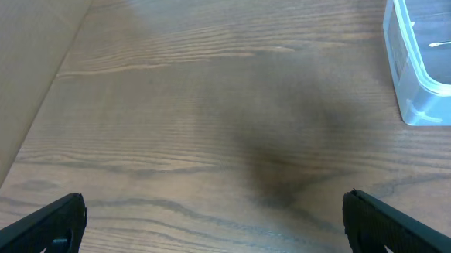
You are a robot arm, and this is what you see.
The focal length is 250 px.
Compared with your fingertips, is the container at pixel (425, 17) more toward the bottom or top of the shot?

top

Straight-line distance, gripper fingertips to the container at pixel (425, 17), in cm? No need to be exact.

roughly 40cm

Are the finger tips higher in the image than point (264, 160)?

no

